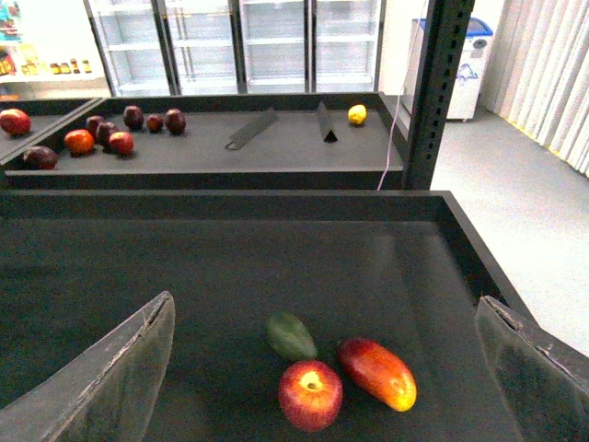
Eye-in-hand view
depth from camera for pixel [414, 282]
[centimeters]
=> Roughly 68.9 centimeters
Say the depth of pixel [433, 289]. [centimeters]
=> Roughly 67.2 centimeters
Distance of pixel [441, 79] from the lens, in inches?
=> Roughly 27.8 inches
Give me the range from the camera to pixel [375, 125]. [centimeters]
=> Roughly 136.2 centimeters
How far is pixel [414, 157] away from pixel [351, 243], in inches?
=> Roughly 9.6 inches
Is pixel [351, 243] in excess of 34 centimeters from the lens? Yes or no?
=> Yes
